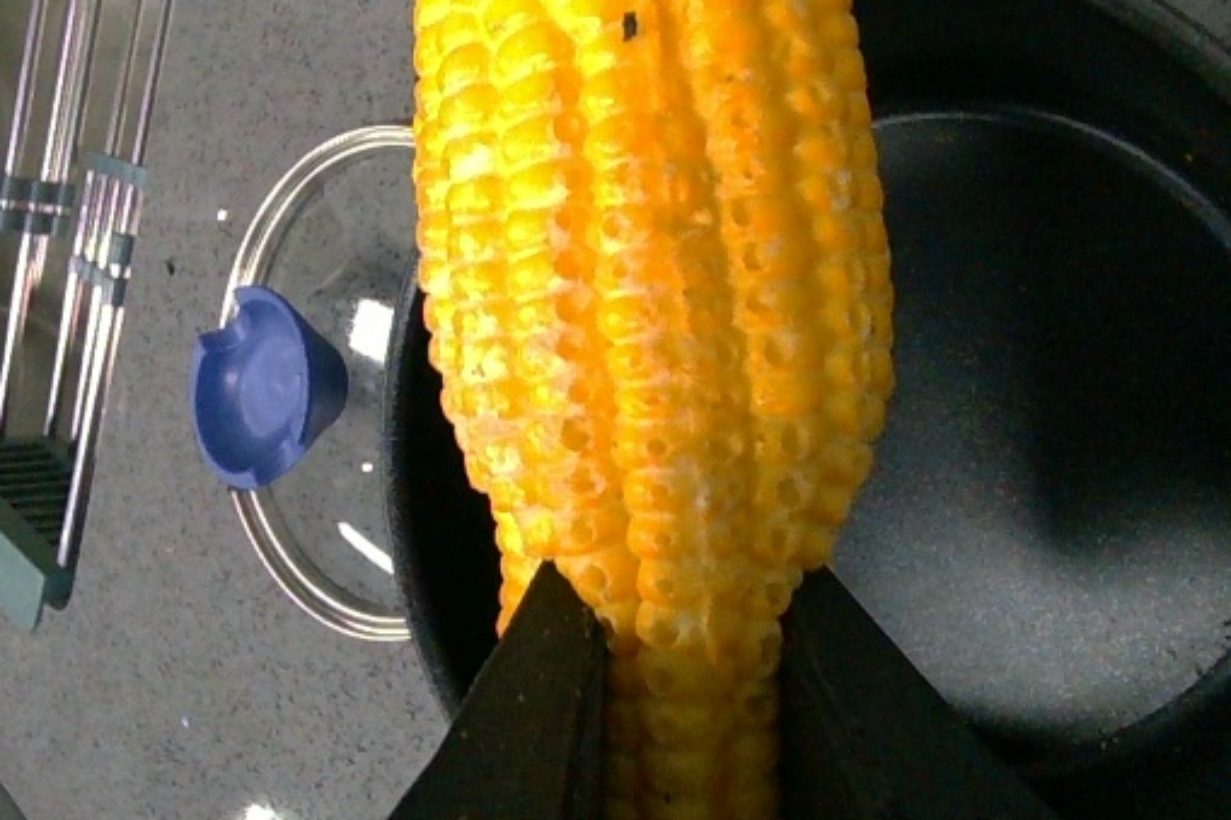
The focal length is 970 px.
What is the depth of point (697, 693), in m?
0.078
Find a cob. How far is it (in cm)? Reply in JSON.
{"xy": [639, 211], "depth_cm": 8.0}
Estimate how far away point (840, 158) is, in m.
0.085
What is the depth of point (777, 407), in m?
0.081
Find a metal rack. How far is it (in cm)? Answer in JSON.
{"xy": [35, 211], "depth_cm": 53.7}
